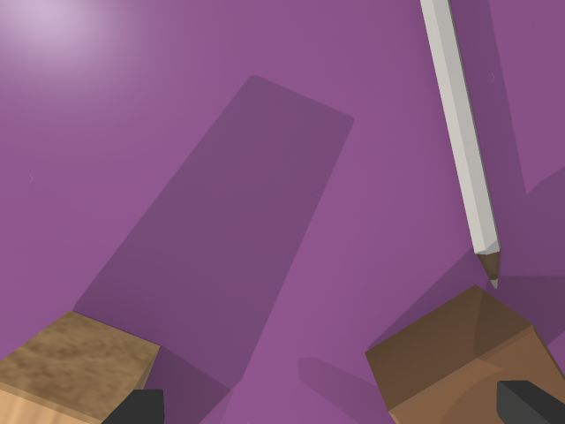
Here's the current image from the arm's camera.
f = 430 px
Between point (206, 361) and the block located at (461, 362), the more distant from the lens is point (206, 361).
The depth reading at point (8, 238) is 16.9cm.
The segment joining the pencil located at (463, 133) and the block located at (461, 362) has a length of 7.7cm.
